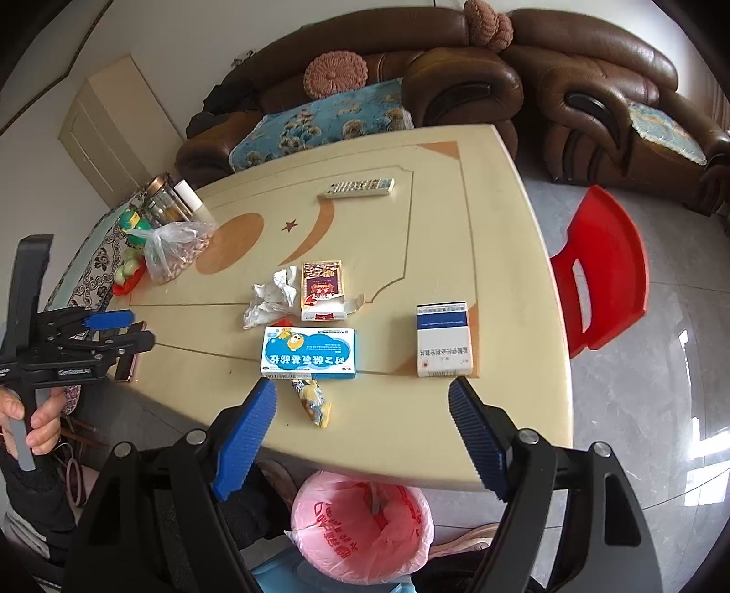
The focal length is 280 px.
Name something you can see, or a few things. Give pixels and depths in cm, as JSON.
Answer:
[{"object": "white-and-blue box", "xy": [442, 340], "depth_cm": 30.5}, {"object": "blue cartoon box", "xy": [310, 354], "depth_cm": 32.5}, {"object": "pink bag", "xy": [361, 525], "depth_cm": 53.3}, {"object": "remote", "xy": [358, 187], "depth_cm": 52.0}, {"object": "candy wrapper", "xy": [313, 402], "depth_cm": 30.0}, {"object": "red chair", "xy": [597, 269], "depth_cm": 37.9}]

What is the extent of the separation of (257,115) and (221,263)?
1.455 m

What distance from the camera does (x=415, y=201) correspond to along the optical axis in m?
0.478

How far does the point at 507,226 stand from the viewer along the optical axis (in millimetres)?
391

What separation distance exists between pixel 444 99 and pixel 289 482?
143.6 centimetres

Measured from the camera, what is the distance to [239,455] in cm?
7.7

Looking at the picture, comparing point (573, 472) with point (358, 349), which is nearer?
point (573, 472)

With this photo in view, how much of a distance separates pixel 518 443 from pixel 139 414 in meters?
1.626

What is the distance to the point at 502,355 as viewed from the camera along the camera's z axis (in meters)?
0.296

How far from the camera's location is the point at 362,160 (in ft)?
2.033

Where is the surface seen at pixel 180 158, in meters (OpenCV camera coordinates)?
(-1.129, -0.931, 1.296)

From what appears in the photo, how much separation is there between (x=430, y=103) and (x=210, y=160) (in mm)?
1229

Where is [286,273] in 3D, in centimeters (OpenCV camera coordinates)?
(-11.6, -5.4, 42.0)

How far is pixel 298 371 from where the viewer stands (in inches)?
12.30

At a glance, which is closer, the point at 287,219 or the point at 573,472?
the point at 573,472

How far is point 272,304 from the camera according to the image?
1.332 feet

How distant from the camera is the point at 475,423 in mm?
85
